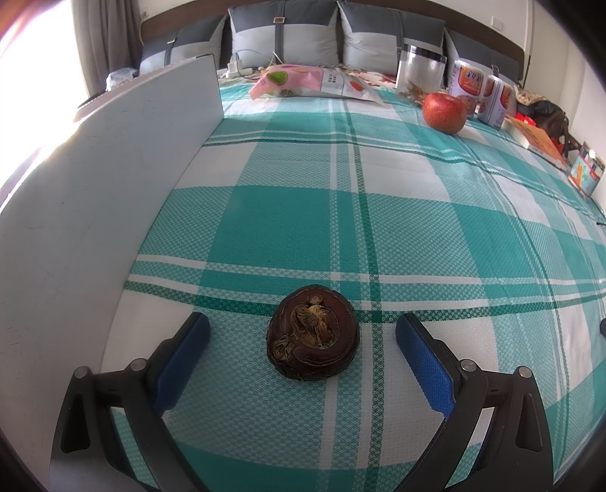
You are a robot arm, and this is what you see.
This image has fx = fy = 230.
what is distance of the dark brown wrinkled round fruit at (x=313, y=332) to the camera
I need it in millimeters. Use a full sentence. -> Looking through the camera, the dark brown wrinkled round fruit at (x=313, y=332) is about 89 mm away.
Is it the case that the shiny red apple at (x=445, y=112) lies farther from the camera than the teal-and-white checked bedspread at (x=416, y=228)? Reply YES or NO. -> YES
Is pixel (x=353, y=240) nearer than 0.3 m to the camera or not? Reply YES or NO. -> YES
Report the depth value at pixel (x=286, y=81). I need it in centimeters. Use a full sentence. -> Pixel (x=286, y=81) has a depth from the camera of 28.8 cm.
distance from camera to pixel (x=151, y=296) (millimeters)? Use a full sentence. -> Along the camera's viewing axis, pixel (x=151, y=296) is 118 mm out.
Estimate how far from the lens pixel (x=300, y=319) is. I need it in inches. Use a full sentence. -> From where the picture was taken, pixel (x=300, y=319) is about 3.6 in away.
